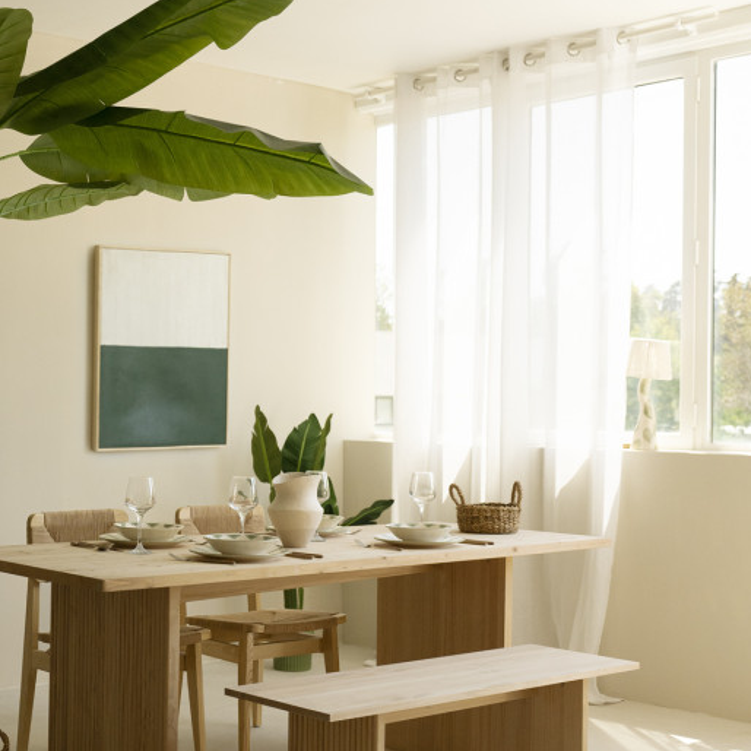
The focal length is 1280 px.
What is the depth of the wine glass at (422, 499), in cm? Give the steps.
Opposite edges: (422, 471), (422, 523)
True size ≈ 16.1 cm
Size in pixels = 523 - 471 = 52 px
Distance = focal length * true size / size in pixels = 1280 * 16.1 / 52 = 396.3 cm
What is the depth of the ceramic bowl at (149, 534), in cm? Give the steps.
Opposite edges: (111, 530), (182, 531)
True size ≈ 20.2 cm
Size in pixels = sqrt((182 - 111)^2 + (531 - 530)^2) = 71 px
Distance = focal length * true size / size in pixels = 1280 * 20.2 / 71 = 364.2 cm
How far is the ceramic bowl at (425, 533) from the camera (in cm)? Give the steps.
Opposite edges: (388, 531), (454, 529)
True size ≈ 19.8 cm
Size in pixels = sqrt((454 - 388)^2 + (531 - 529)^2) = 66 px
Distance = focal length * true size / size in pixels = 1280 * 19.8 / 66 = 384.0 cm
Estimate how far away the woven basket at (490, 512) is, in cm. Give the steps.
Opposite edges: (448, 494), (522, 494)
True size ≈ 23.7 cm
Size in pixels = 522 - 448 = 74 px
Distance = focal length * true size / size in pixels = 1280 * 23.7 / 74 = 409.9 cm
